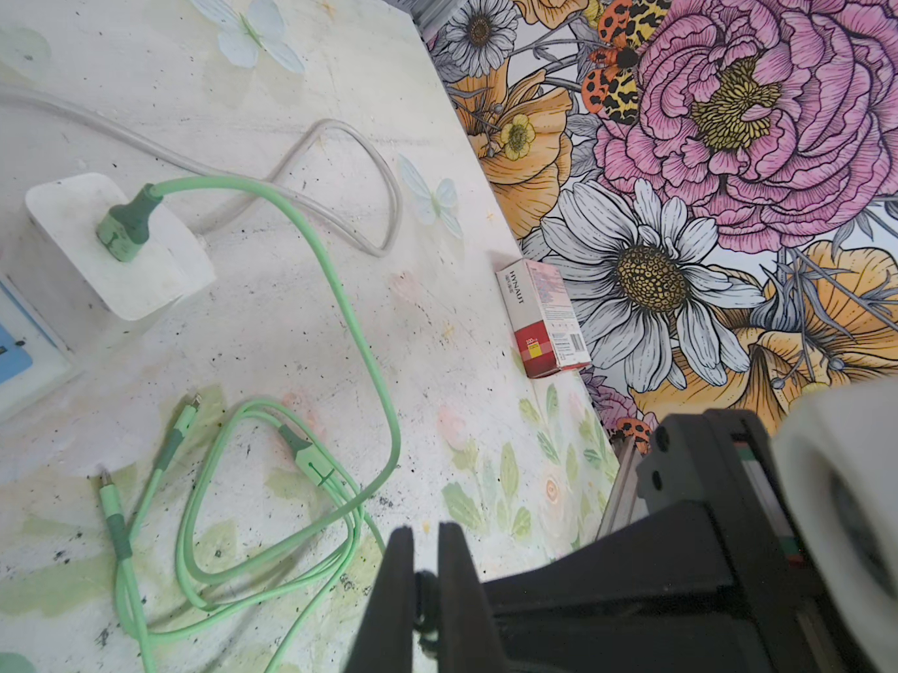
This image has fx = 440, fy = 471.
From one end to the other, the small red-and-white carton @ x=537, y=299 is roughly 134 millimetres.
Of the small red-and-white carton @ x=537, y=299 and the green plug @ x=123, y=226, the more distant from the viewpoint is the small red-and-white carton.
